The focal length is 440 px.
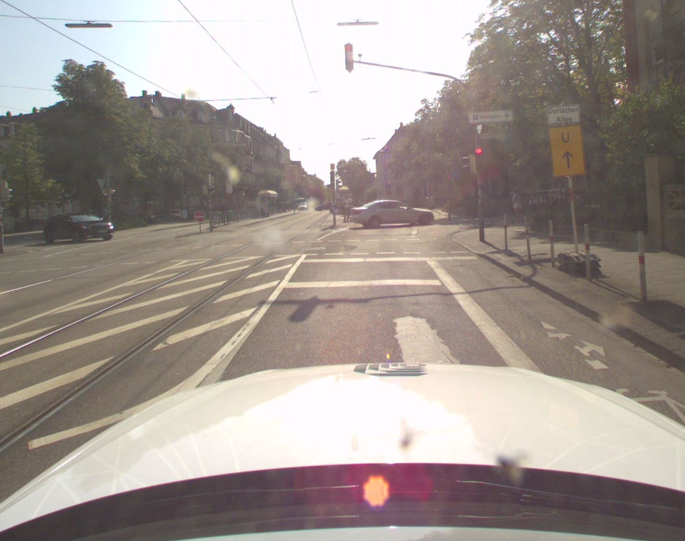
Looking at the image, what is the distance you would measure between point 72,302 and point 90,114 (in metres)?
31.5

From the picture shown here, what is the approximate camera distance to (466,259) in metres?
10.8

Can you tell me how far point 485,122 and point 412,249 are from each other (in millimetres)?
4881

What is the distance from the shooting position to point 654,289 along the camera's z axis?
602 centimetres

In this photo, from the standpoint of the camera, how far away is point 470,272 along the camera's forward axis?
891 centimetres

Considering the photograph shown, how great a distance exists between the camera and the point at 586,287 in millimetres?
6714

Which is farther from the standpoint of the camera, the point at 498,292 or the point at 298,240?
the point at 298,240

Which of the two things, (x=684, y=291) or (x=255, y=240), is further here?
(x=255, y=240)

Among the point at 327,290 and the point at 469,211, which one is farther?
the point at 469,211

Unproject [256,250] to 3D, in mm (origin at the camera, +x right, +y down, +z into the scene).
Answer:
(-2786, -710, 14943)

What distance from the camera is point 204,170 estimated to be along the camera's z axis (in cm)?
5320

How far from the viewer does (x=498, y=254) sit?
34.6 feet

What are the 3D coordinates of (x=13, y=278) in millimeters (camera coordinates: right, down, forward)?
(-8425, 90, 12456)

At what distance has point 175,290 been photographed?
8494 mm

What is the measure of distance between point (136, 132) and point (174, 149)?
1590 centimetres

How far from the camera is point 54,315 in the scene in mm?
7108

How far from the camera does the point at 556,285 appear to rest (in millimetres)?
7100

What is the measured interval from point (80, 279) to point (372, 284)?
6.97m

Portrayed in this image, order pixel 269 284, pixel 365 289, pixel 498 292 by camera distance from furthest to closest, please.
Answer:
pixel 269 284
pixel 365 289
pixel 498 292

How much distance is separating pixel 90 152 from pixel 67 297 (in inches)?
1216

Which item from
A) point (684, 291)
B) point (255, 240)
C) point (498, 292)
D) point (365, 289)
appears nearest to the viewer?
point (684, 291)

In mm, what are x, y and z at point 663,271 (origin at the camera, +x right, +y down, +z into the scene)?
(5358, 27, 6948)

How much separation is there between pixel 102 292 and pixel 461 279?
6688 mm
